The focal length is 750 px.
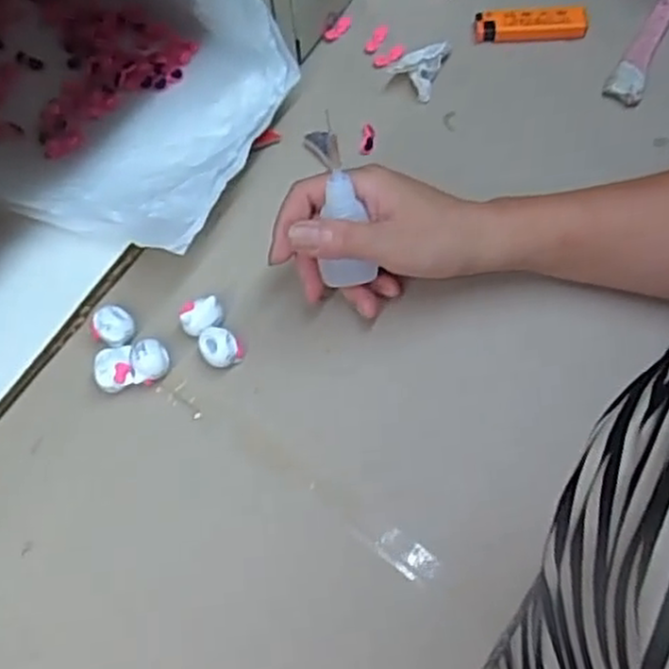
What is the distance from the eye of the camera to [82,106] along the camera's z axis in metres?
0.524

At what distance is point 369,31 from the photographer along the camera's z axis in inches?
22.48

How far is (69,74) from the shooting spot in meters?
0.538

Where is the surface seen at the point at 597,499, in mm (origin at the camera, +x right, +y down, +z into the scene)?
(138, 87, 394)

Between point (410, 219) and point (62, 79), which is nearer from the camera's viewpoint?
point (410, 219)

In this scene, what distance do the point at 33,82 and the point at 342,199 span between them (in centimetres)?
27.5

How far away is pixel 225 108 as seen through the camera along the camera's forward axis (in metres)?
0.520

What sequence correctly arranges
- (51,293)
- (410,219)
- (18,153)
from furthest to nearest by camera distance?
(18,153), (51,293), (410,219)

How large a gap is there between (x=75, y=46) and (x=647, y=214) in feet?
1.351

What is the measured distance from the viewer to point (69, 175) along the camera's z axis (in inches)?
19.55

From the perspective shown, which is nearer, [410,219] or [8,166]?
[410,219]

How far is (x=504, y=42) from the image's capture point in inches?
22.01

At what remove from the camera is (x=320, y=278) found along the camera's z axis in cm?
44.7

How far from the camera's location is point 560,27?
555 mm

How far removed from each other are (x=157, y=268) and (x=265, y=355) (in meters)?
0.093

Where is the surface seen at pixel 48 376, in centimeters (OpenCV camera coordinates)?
(-17.5, 2.5, 46.4)

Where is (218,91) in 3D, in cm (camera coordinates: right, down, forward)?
(-8.1, -17.1, 52.3)

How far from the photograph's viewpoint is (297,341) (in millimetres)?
469

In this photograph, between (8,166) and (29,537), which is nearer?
(29,537)

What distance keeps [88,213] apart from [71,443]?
14.0cm

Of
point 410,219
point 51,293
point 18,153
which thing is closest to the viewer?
point 410,219

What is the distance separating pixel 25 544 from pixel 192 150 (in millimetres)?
265

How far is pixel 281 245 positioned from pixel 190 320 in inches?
2.96
